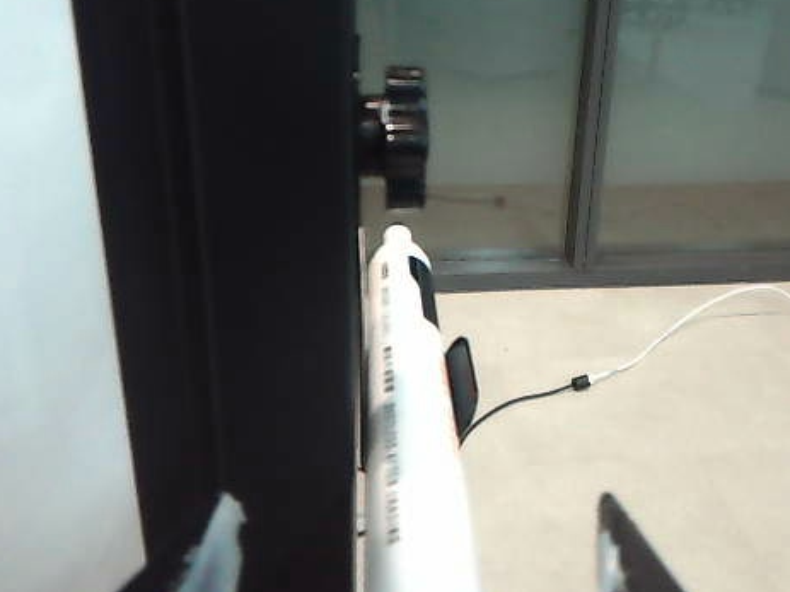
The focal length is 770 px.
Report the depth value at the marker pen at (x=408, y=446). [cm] approximately 11.9 cm
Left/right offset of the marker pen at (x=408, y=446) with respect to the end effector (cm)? left by 0.4 cm
